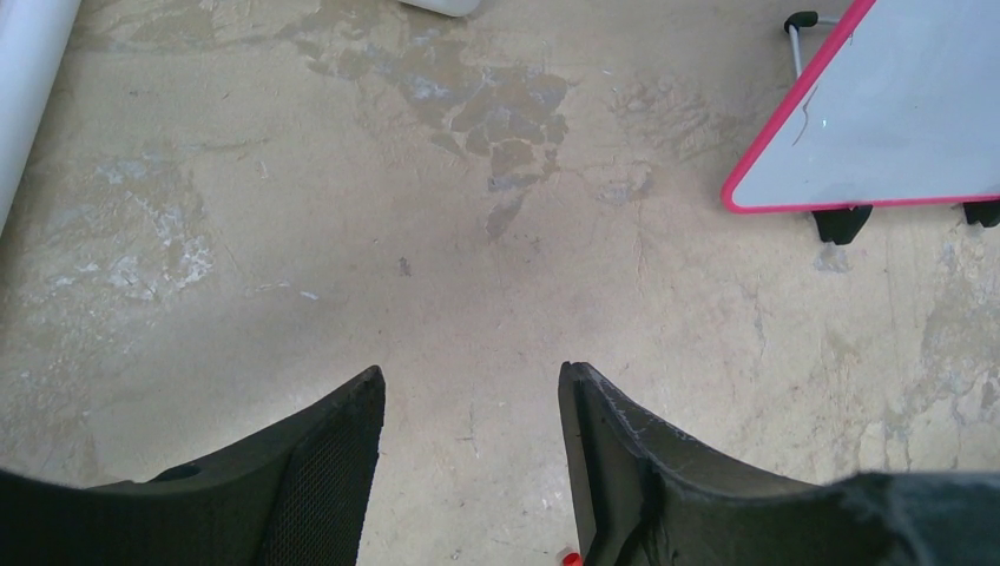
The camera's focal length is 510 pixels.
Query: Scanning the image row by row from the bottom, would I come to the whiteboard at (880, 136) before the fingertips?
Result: No.
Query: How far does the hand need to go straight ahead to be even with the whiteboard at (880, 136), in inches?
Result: Around 6.8 inches to go.
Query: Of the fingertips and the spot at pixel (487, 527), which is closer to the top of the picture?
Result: The fingertips are nearer the top of the picture than the spot at pixel (487, 527).
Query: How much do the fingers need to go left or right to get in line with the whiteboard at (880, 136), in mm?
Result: From here, 220 millimetres to the right.
